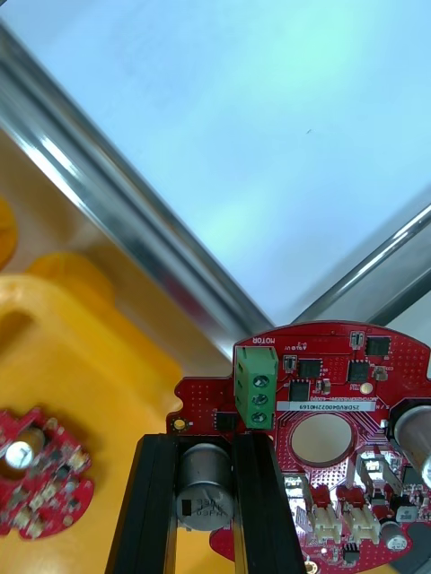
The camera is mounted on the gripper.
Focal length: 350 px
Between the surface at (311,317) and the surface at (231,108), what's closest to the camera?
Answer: the surface at (231,108)
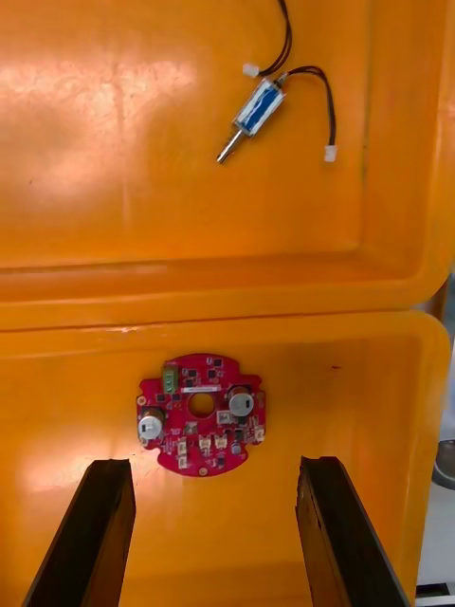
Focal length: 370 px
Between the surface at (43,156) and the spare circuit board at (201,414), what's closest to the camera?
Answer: the surface at (43,156)
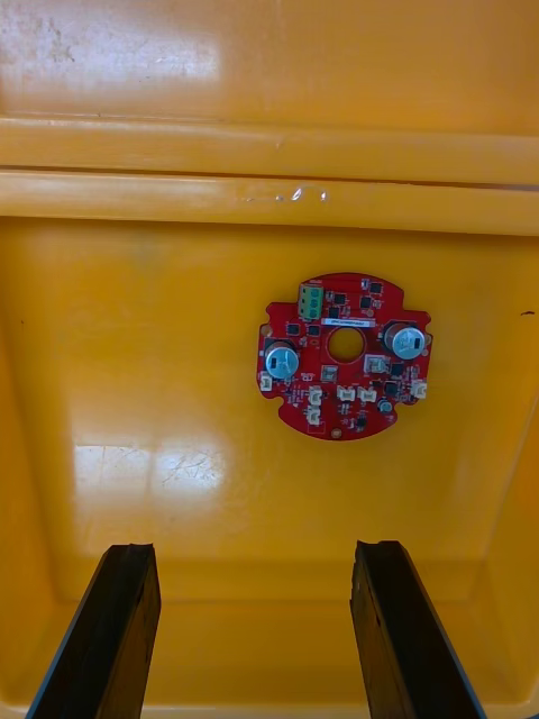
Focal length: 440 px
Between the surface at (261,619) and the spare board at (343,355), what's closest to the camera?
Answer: the spare board at (343,355)
